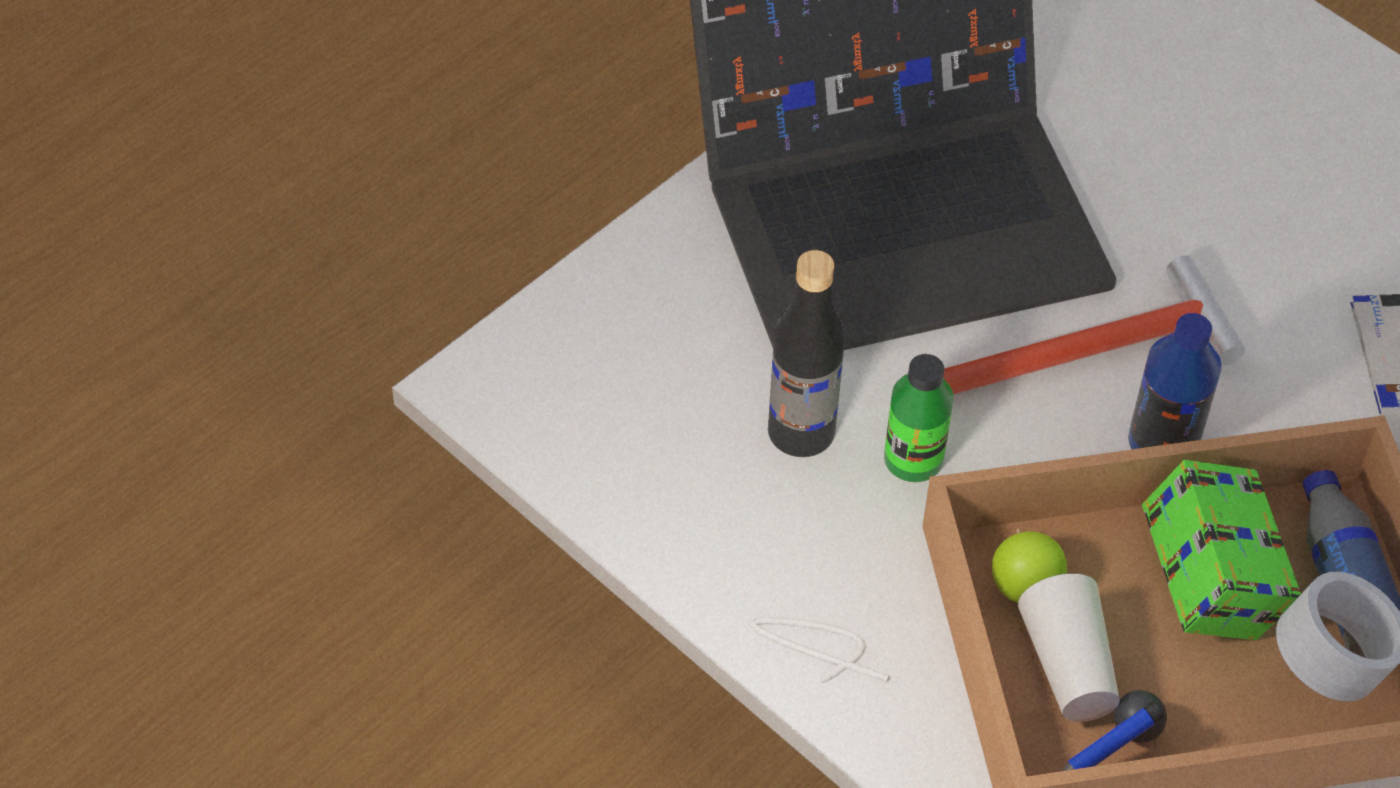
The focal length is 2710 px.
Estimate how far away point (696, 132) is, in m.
3.57
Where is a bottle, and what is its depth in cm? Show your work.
Position in the image: (807, 363)
Endpoints: (773, 351), (842, 356)
Size in pixels = sqrt((842 - 773)^2 + (356 - 351)^2) = 69 px
Actual size: about 5.8 cm
Distance = focal length * actual size / size in pixels = 2710 * 5.8 / 69 = 227.8 cm
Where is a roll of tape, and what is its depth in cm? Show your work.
Position in the image: (1324, 653)
Endpoints: (1300, 595), (1383, 678)
Size in pixels = sqrt((1383 - 1300)^2 + (678 - 595)^2) = 117 px
Actual size: about 9.1 cm
Distance = focal length * actual size / size in pixels = 2710 * 9.1 / 117 = 210.8 cm
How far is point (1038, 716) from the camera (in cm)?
222.7
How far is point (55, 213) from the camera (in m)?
3.47
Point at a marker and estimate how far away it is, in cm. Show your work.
Position in the image: (1117, 738)
Endpoints: (1072, 769), (1160, 708)
Size in pixels = sqrt((1160 - 1072)^2 + (769 - 708)^2) = 107 px
Actual size: about 8.6 cm
Distance = focal length * actual size / size in pixels = 2710 * 8.6 / 107 = 217.8 cm
